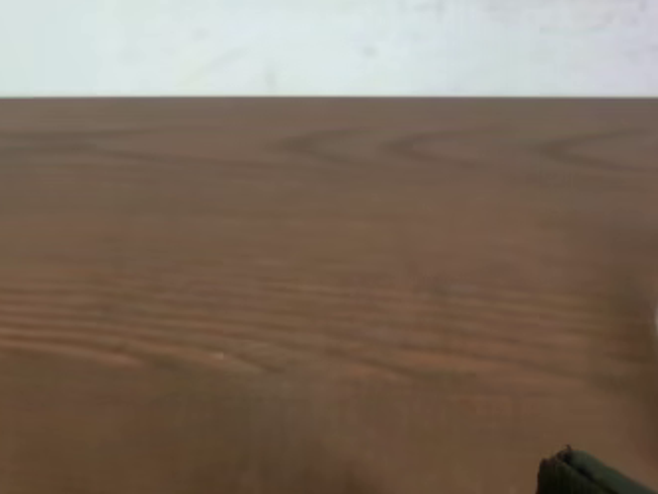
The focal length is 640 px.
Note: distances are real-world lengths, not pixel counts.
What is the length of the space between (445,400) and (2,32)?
510mm

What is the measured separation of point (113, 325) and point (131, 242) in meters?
0.081

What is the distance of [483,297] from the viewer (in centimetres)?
38.1

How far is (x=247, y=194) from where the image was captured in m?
0.465

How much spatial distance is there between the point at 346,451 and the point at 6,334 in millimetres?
196

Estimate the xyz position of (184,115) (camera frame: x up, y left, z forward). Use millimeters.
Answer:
(119, 132, 572)

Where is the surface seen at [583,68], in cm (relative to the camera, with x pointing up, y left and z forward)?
(15.3, -21.3, 58.8)

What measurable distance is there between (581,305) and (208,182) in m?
0.261

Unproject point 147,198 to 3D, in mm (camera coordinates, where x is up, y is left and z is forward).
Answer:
(35, 133, 456)

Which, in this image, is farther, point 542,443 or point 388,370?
point 388,370

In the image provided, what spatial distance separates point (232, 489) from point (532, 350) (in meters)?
0.171

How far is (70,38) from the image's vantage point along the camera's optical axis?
563 millimetres

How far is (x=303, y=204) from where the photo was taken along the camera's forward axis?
454mm

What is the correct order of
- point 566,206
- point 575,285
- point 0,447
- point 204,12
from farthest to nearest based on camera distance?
1. point 204,12
2. point 566,206
3. point 575,285
4. point 0,447

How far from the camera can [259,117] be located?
57.0 cm

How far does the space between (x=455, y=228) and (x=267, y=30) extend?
0.844 feet

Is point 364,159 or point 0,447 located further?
point 364,159

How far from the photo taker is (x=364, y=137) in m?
0.543

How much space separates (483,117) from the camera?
0.575 meters

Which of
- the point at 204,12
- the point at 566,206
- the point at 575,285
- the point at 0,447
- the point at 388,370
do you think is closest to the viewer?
the point at 0,447

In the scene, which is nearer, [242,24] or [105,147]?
[105,147]

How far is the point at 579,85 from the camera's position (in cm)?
59.8

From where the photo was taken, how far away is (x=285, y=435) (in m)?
0.292
